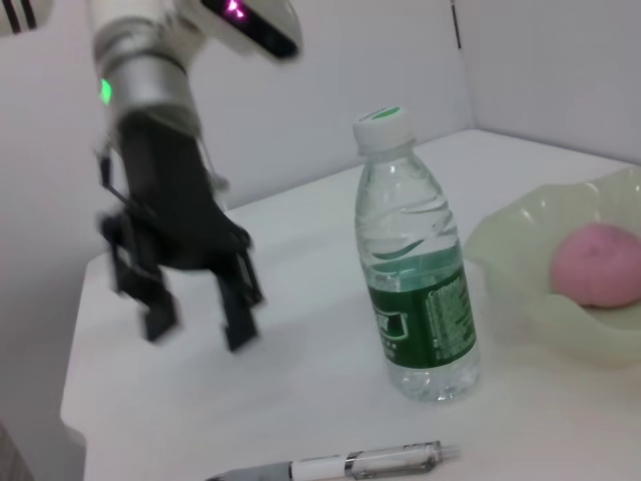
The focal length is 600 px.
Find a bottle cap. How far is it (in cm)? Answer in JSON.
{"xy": [382, 130], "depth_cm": 31.9}
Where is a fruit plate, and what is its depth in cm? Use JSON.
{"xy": [515, 241], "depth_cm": 46.9}
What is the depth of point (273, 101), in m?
0.87
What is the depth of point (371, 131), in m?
0.32
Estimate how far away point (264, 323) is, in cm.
53.6
